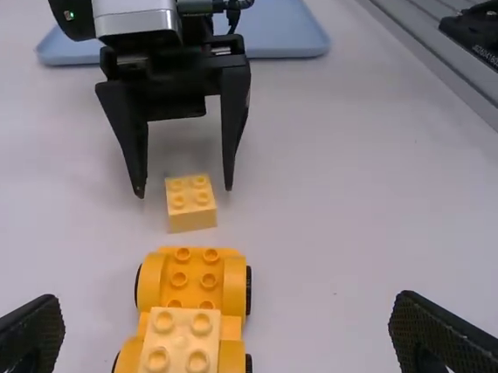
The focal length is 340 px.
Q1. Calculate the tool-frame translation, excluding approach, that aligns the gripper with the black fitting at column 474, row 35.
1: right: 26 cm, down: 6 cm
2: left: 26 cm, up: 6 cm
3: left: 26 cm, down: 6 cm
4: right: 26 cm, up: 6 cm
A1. 4

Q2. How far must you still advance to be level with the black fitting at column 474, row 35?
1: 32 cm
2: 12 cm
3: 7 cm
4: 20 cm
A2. 1

